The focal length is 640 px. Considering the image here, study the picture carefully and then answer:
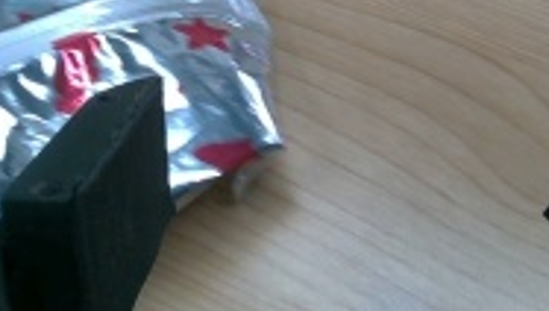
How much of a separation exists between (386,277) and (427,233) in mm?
15

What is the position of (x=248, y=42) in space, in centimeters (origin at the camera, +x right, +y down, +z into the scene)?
(-0.7, -2.9, 16.4)

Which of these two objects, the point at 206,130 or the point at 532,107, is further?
the point at 532,107

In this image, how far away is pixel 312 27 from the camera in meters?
0.188

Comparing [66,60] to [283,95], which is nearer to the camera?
[66,60]

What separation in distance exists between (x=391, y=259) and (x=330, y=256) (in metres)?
0.014

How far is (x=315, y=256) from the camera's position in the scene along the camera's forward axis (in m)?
0.153

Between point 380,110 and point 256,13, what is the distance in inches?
1.71

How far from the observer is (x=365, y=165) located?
0.536 ft

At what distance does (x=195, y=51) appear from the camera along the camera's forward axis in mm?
155

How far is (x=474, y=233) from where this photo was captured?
0.497ft

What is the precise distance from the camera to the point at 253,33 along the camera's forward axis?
169mm

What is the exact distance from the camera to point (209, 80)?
15.1cm

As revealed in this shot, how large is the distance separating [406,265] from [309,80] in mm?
58

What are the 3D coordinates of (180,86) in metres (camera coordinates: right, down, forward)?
(-0.021, -0.016, 0.148)

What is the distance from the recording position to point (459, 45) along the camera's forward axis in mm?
179

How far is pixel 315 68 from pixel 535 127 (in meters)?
0.061

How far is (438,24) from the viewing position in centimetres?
18.4

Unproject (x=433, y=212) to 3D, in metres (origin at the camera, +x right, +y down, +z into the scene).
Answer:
(0.039, 0.014, 0.155)

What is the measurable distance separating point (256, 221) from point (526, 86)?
0.267 ft
